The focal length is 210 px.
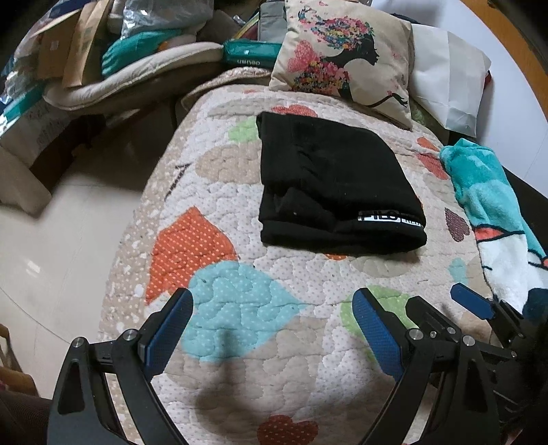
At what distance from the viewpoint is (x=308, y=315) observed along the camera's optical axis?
6.23 inches

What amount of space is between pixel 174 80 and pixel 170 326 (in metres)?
0.534

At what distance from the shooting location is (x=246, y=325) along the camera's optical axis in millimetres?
146

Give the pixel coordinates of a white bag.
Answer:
(445, 82)

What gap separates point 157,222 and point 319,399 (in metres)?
0.220

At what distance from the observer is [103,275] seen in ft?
1.467

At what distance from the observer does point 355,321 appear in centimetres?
15.9

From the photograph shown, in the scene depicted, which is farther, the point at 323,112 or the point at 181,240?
the point at 323,112

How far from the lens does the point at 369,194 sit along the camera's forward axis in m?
0.182

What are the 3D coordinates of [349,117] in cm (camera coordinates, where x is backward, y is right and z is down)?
(-38.3, 16.4, -24.3)

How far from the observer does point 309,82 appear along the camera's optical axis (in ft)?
1.254

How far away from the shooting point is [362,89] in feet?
1.195

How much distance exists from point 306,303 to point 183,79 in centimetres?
54.0

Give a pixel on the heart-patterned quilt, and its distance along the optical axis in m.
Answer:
[240,308], 0.153 m

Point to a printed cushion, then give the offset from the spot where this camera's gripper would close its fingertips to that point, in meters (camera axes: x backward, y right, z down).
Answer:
(343, 58), offset (-0.199, 0.154, -0.413)

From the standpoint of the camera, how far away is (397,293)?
181mm

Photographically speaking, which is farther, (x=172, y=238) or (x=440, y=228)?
(x=440, y=228)

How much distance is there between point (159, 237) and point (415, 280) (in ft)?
0.910

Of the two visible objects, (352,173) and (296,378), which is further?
(352,173)

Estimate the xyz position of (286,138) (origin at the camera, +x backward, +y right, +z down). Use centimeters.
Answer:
(-19.7, 1.3, -9.2)
